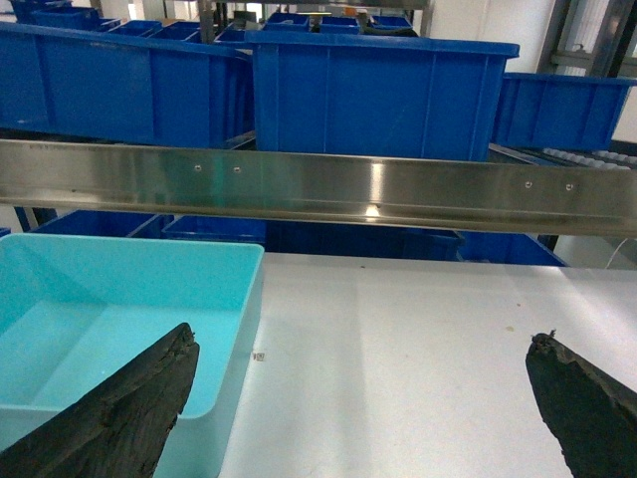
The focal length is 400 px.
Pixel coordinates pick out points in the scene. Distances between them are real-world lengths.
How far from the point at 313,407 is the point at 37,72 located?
0.698 metres

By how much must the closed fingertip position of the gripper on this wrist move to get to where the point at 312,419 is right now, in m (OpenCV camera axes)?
(-0.023, 0.147, 0.291)

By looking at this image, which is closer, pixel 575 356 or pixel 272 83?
pixel 575 356

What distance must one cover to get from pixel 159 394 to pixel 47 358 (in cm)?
46.6

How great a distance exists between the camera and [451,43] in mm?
498

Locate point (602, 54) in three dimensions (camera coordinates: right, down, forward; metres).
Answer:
(0.670, -0.469, 0.963)

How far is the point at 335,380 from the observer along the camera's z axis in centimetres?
43.5

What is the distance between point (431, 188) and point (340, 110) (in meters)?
0.168

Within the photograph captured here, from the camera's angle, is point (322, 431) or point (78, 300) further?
point (78, 300)

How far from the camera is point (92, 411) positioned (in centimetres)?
6.9

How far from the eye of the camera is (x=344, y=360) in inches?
18.21

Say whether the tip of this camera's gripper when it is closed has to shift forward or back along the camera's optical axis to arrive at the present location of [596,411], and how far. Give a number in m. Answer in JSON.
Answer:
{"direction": "back", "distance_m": 0.024}

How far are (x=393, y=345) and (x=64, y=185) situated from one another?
51.9cm

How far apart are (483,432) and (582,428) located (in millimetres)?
354

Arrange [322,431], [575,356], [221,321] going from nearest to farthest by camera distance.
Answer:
[575,356], [322,431], [221,321]

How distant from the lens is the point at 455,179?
1.840 feet

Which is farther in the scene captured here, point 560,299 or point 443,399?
point 560,299

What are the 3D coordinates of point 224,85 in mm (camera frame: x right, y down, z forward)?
(-170, -272, 667)

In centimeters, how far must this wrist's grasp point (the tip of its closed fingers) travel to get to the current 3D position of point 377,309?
45.5

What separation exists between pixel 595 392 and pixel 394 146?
51.2 cm

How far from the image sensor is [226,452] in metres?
0.357

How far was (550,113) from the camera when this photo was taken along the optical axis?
0.893m

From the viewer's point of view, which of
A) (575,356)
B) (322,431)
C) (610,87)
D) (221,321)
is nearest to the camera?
(575,356)

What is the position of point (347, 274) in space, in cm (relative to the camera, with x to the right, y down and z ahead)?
(3.4, 4.1, 61.5)

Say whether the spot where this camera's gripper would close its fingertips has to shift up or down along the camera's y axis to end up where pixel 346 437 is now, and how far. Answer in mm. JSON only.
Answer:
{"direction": "down", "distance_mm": 157}

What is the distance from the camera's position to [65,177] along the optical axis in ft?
1.887

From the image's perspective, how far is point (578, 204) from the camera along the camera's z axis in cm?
58.6
